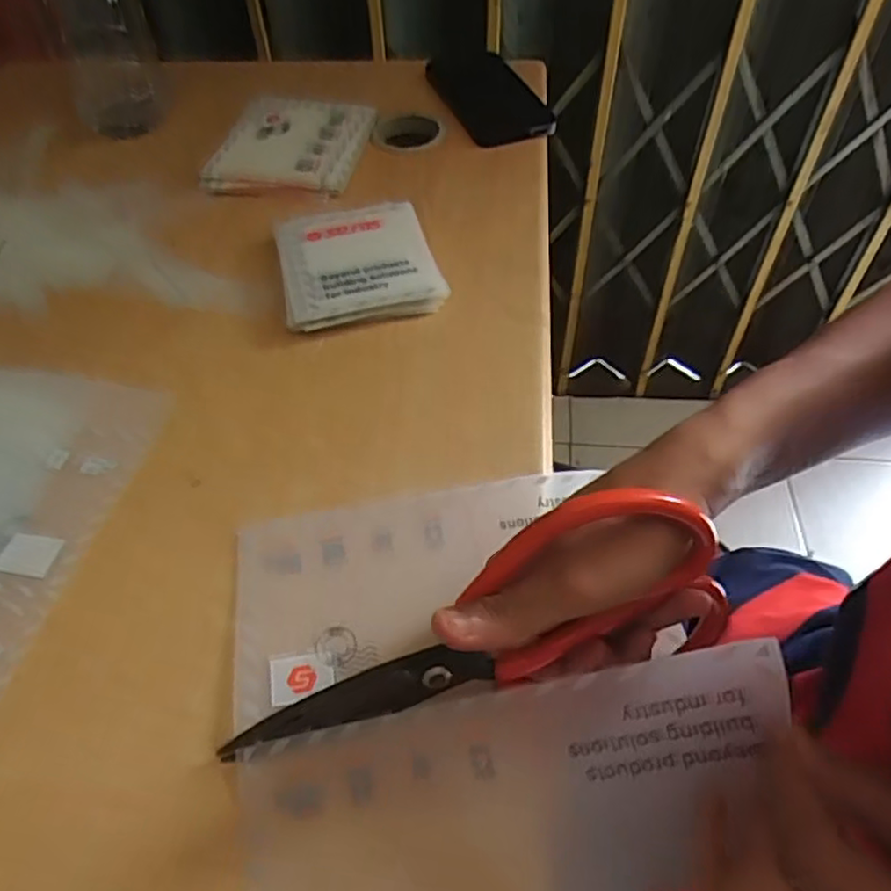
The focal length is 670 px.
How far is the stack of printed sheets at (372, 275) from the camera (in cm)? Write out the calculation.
Opposite edges: (285, 305), (446, 281)
True span ≈ 11.5 cm
Span in pixels = √((446 − 285)² + (305 − 281)²) = 163 px
Distance = focal length × true span / span in pixels = 670 × 11.5 / 163 = 47.3 cm
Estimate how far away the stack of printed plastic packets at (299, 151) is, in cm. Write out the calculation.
Opposite edges: (201, 184), (376, 112)
True span ≈ 16.0 cm
Span in pixels = √((376 − 201)² + (184 − 112)²) = 189 px
Distance = focal length × true span / span in pixels = 670 × 16.0 / 189 = 56.7 cm
